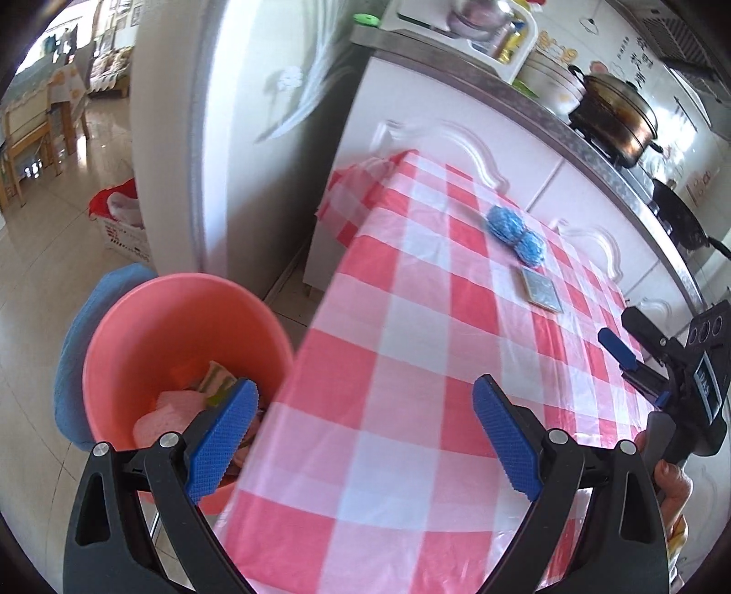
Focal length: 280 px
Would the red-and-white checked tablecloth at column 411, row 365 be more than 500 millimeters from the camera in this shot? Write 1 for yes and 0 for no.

0

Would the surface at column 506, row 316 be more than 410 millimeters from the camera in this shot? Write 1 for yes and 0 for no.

0

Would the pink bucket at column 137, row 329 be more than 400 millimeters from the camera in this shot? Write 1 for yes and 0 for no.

0

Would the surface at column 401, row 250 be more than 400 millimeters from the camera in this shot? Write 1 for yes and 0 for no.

0

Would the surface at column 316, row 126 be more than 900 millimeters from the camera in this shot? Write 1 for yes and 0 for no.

0

